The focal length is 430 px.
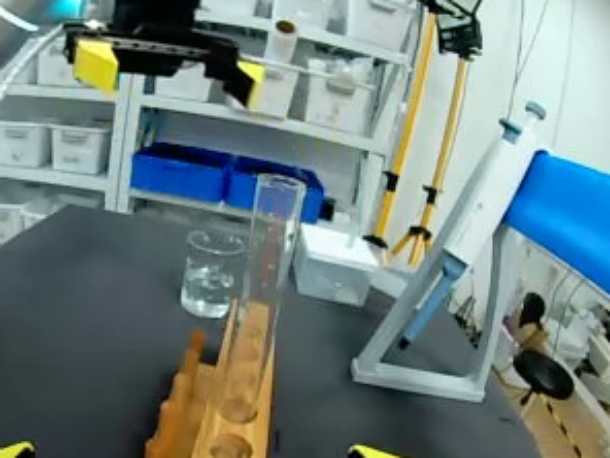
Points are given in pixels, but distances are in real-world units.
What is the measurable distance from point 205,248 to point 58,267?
21.4 cm

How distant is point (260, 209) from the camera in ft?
0.58

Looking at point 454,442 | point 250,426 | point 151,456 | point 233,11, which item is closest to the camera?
point 250,426

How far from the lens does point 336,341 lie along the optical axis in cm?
49.7

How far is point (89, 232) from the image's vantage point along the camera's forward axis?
632 millimetres

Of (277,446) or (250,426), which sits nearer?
(250,426)

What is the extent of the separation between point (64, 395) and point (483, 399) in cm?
44.2

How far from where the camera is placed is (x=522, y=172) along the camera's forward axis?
0.32m

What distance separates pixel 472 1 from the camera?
5.271ft

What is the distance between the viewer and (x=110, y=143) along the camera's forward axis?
193.3 centimetres

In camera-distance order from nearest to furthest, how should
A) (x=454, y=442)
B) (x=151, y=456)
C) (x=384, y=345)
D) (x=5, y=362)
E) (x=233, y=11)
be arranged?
(x=151, y=456), (x=5, y=362), (x=454, y=442), (x=384, y=345), (x=233, y=11)

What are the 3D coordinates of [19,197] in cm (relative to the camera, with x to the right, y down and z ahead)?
(-150.7, -22.5, 198.1)

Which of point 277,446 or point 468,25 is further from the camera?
point 468,25

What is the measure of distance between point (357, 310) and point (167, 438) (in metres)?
0.39

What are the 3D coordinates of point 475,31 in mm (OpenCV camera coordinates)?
(824, -909, 1756)

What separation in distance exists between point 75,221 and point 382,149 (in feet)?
4.98

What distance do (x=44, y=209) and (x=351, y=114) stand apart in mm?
1534

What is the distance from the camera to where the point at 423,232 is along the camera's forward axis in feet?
6.80

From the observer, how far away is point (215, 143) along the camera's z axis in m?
2.36

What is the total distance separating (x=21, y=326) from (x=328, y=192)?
7.192 feet

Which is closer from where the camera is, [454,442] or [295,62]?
[454,442]

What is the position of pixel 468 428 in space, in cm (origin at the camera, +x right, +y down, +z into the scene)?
(17.9, 19.0, 39.3)

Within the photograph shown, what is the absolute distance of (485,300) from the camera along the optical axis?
9.018 feet
